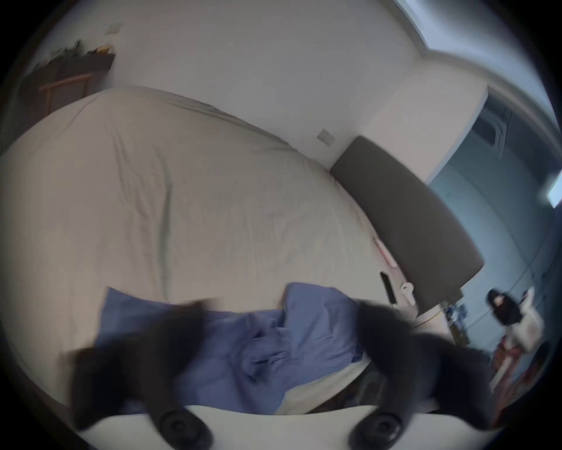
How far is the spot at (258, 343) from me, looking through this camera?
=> Estimated at 6.1 in.
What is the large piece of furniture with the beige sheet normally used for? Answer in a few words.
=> Sleeping or resting on
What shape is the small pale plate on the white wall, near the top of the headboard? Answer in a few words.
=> Roughly square
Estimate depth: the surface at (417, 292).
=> The surface at (417, 292) sits about 28.3 in away.
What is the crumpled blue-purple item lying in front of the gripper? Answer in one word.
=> Cloth
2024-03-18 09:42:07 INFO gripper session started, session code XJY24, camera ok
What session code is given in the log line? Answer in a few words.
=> XJY24
